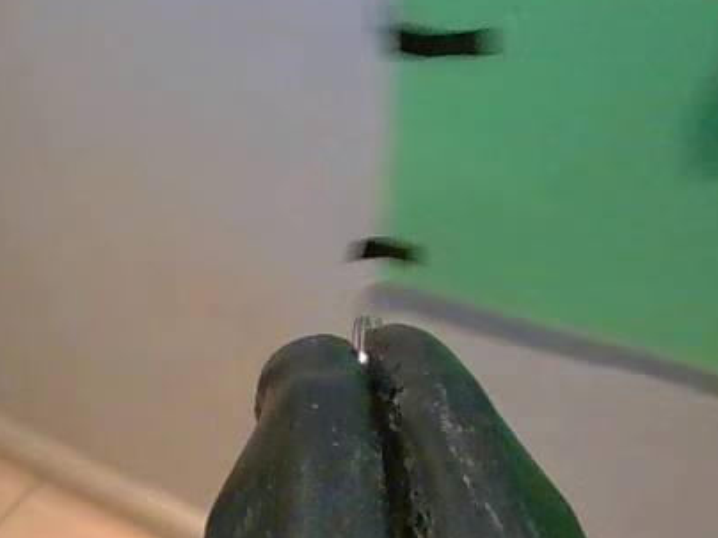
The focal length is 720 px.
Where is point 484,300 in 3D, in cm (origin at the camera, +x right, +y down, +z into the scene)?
(7.5, 1.9, 44.3)

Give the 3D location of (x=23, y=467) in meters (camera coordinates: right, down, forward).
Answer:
(-0.437, 0.259, 0.903)

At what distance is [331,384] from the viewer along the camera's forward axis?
72mm

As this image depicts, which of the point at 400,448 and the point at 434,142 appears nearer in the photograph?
the point at 400,448

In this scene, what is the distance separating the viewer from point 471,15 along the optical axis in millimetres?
355

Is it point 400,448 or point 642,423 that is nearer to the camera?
point 400,448

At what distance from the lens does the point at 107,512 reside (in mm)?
866

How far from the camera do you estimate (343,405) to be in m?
0.070

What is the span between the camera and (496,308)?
1.449 ft

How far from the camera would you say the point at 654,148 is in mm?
351

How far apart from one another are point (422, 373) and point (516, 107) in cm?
31.6

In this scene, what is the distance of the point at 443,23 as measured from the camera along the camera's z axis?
1.193ft

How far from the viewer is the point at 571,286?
41.2cm

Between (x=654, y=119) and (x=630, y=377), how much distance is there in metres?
0.157

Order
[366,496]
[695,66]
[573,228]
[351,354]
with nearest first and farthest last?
1. [366,496]
2. [351,354]
3. [695,66]
4. [573,228]

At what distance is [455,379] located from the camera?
76 millimetres

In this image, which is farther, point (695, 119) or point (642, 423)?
point (642, 423)

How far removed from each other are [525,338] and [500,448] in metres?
0.389

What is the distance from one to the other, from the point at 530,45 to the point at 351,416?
0.318 m

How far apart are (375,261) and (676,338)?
177mm

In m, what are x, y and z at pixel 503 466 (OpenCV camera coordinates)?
(0.013, 0.017, 0.065)

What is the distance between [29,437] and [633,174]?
0.795 meters

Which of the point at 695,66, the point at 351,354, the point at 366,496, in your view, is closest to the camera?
the point at 366,496
